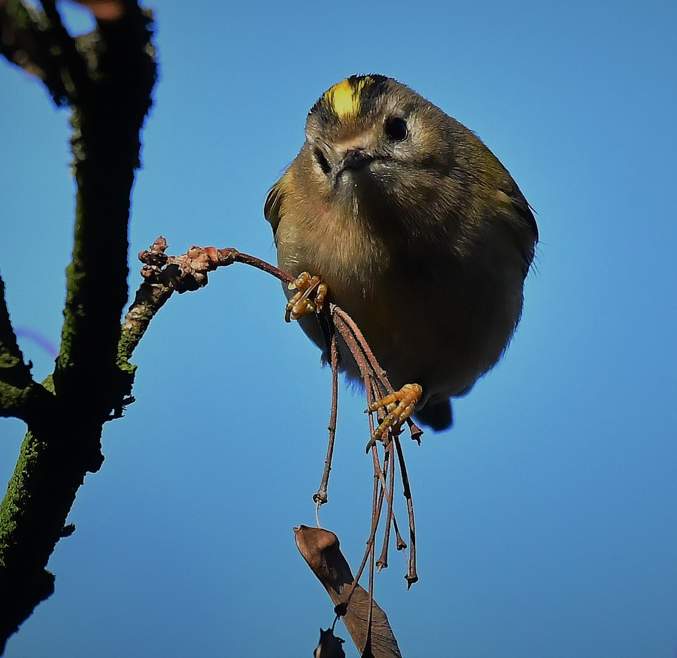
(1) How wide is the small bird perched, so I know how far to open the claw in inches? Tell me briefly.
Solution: Best guess: 1.7 in.
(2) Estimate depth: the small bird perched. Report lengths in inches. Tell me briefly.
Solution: The camera is 7.4 in from the small bird perched.
